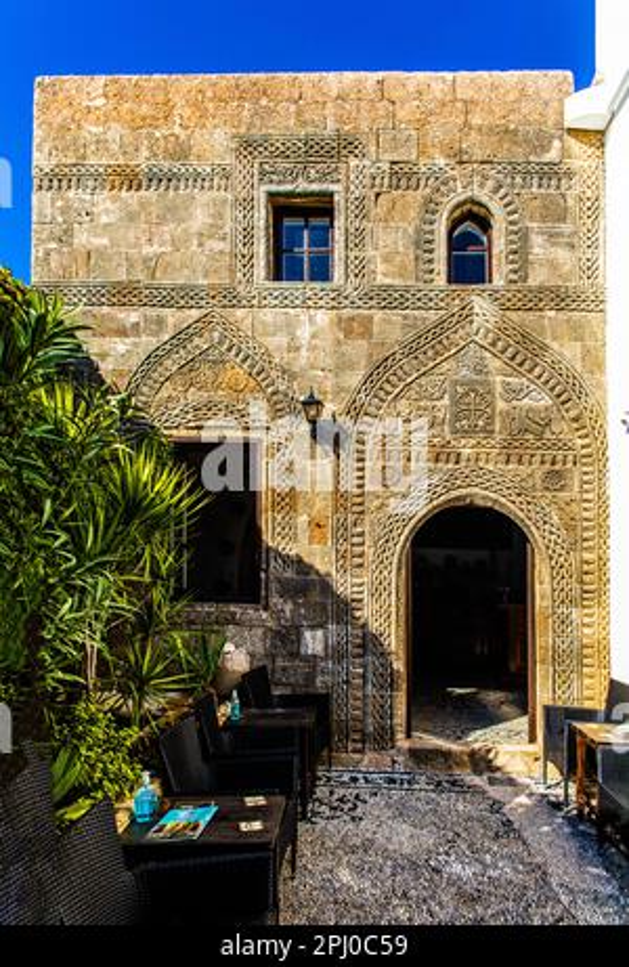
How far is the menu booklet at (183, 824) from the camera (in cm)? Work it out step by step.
Endpoints: (147, 836), (217, 806)
True size: about 35.9 cm
Apparent size = sqrt((217 - 147)^2 + (836 - 806)^2) = 76 px
Focal length: about 680 px
Distance = focal length * true size / apparent size = 680 * 35.9 / 76 = 321.2 cm
